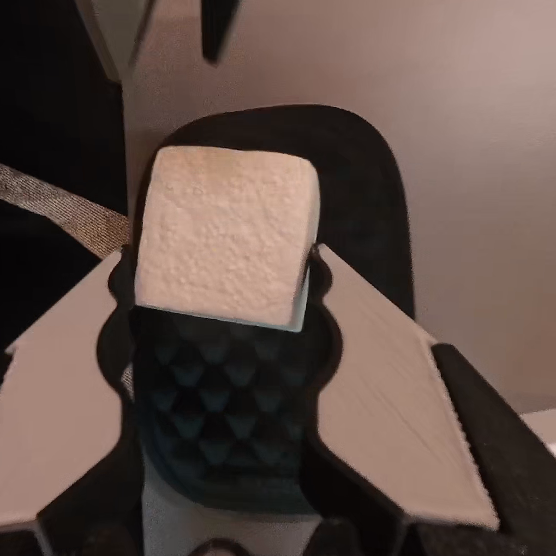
The range from the camera to point <44, 150> is nineteen centimetres.
The range from the camera to point <28, 168> is nineteen centimetres.
The range from the camera to point <440, 75> is twenty-three centimetres.
The range from the camera to point <531, 254> is twenty-one centimetres.
